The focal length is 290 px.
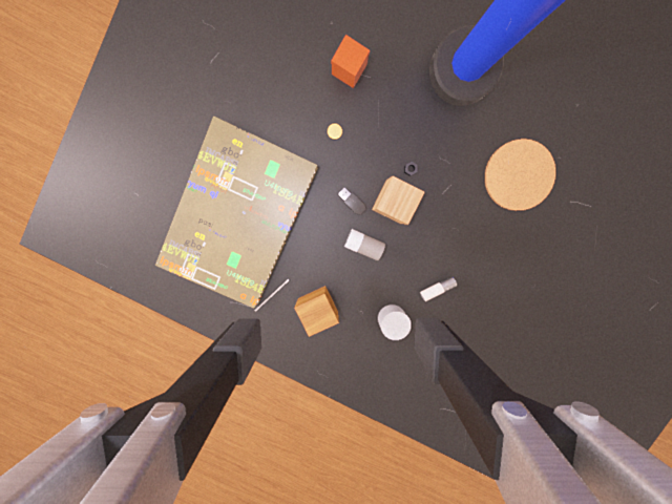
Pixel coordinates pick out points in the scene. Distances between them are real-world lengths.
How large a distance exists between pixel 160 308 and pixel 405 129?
1.418 ft

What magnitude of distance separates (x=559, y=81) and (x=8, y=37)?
1.748 metres

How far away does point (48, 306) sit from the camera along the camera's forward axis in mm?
1197

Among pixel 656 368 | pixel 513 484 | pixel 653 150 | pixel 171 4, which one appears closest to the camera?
pixel 513 484

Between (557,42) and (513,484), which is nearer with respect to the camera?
(513,484)

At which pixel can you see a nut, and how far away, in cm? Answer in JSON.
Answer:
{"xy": [414, 166], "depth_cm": 39.5}

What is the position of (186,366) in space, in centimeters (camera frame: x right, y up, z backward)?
(-63.7, -49.0, -123.5)

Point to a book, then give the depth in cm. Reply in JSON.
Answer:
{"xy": [235, 213], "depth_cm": 38.7}

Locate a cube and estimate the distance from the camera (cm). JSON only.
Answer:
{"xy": [317, 311], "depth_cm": 38.1}

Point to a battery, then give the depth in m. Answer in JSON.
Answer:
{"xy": [364, 245], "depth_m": 0.388}

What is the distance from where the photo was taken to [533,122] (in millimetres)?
395

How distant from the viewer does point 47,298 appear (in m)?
1.193

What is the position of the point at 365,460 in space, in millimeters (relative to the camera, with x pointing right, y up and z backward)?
(134, -932, -1296)

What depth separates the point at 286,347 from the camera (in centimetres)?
43.2

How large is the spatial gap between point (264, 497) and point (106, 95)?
5.298 ft

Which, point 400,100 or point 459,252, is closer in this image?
point 400,100

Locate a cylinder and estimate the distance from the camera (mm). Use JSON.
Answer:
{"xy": [394, 322], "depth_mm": 398}

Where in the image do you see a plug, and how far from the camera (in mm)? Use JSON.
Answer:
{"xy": [353, 202], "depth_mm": 397}

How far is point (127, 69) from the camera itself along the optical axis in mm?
383

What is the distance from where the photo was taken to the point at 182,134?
0.394m

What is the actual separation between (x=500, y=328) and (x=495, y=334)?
0.48 inches

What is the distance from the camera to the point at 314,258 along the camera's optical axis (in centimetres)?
41.6

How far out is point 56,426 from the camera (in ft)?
4.148
